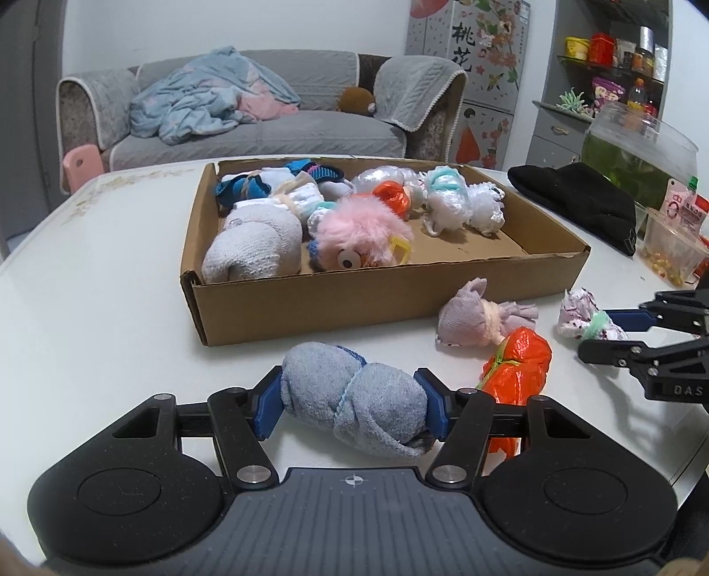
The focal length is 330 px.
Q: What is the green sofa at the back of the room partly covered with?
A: The sofa is grey, not green; a light blue and pink blanket lies on it.
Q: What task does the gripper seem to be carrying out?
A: It seems to be moving small bundled items between the table and a cardboard box.
Q: Not the pixel distance, the real one: how far is the grey-blue towel roll at (x=355, y=408) from the white table at (x=89, y=301)?
A: 0.230 m
Q: camera to the grey-white rolled cloth at (x=248, y=248) longer than camera to the white table at (x=89, y=301)?
A: No
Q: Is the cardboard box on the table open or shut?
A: The cardboard box is open at the top.
Q: whats closer to the camera the pink fluffy toy at (x=359, y=231) or the grey-blue towel roll at (x=355, y=408)
A: The grey-blue towel roll
